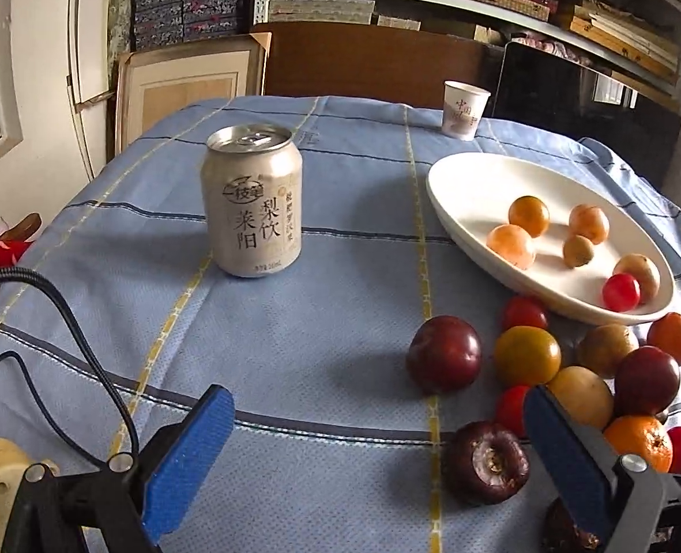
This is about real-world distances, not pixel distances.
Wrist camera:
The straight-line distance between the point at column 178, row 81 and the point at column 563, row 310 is 142.8 cm.
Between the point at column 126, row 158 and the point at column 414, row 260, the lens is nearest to the point at column 414, row 260.
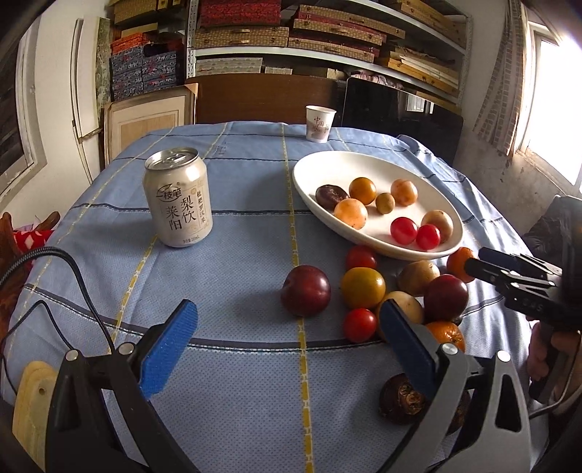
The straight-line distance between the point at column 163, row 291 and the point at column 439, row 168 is 67.8 cm.
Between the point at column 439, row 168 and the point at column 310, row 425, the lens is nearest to the point at column 310, row 425.
